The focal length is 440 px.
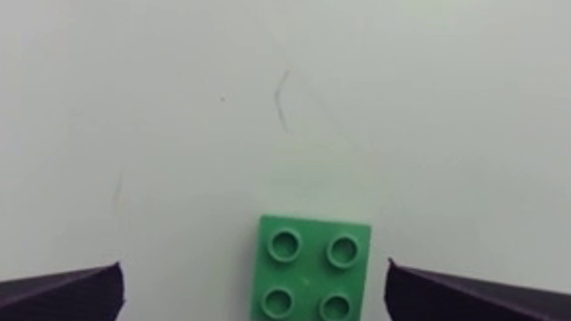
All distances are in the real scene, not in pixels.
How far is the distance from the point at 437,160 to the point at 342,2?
6.4 cm

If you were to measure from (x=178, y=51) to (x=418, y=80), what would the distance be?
8.4 cm

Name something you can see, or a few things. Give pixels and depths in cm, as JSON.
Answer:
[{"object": "green brick", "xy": [310, 267], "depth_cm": 12.4}]

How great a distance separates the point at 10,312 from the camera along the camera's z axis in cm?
5.8

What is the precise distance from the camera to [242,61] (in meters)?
0.148

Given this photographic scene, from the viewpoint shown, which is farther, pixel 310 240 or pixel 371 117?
pixel 371 117

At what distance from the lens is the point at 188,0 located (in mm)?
151

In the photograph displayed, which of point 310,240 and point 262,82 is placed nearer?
point 310,240

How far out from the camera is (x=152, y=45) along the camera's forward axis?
5.91 inches

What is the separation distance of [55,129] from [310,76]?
95 mm

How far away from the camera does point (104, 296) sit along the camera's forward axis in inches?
3.80

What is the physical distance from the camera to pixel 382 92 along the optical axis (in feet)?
0.479

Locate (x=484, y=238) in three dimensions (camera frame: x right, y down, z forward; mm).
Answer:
(69, 27, 140)

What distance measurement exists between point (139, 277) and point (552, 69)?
0.559ft

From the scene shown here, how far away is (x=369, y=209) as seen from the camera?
142mm

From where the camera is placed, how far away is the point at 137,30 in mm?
151

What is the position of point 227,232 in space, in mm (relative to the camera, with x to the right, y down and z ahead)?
(-19, 24, 143)
